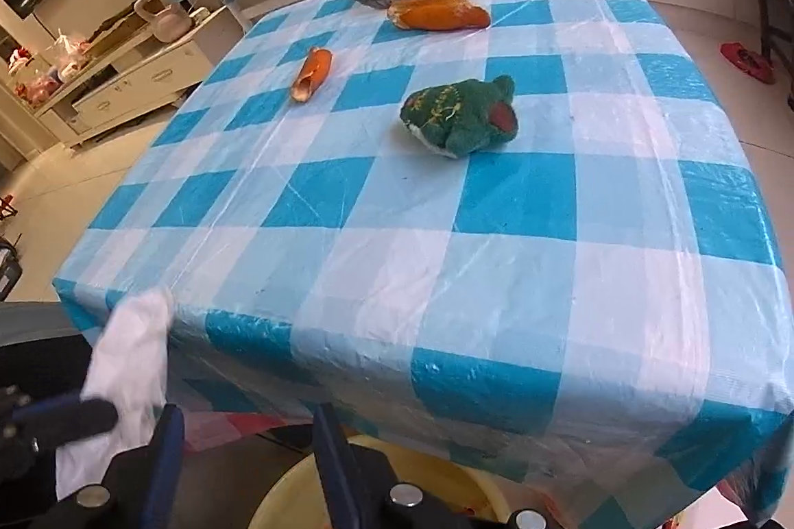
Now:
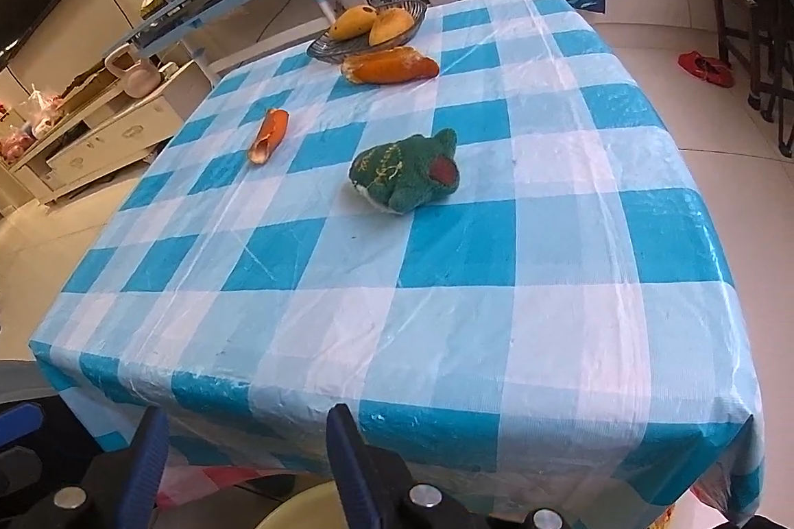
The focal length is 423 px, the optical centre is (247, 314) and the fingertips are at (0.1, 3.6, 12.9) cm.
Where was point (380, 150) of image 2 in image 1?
[434, 91]
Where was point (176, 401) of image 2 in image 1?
[209, 341]
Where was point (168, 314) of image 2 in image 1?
[202, 250]
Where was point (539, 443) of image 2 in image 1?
[594, 408]
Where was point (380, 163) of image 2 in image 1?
[435, 103]
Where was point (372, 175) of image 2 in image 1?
[426, 115]
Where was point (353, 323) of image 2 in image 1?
[405, 266]
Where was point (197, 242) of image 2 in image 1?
[234, 177]
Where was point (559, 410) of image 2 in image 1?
[620, 376]
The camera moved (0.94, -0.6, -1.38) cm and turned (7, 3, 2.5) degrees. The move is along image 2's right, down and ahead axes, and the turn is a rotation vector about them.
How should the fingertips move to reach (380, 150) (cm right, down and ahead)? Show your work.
Match in image 1: (434, 91)
Lens distortion: too large to triangulate
Estimated depth ≈ 21.5 cm
Right of the camera ≈ 7.4 cm
Down from the camera ≈ -9.2 cm
From the fingertips = (right, down, depth) - fingertips = (7.4, -9.2, 21.5) - (0.1, 3.6, 12.9) = (7.3, -12.8, 8.6) cm
Between the fingers? no
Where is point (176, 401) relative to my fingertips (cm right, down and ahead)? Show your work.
Match in image 1: (209, 341)
Lens distortion: too large to triangulate
Estimated depth ≈ 23.6 cm
Right of the camera ≈ -4.0 cm
Down from the camera ≈ 5.0 cm
From the fingertips = (right, down, depth) - fingertips = (-4.0, 5.0, 23.6) - (0.1, 3.6, 12.9) = (-4.1, 1.4, 10.7) cm
Between the fingers? no
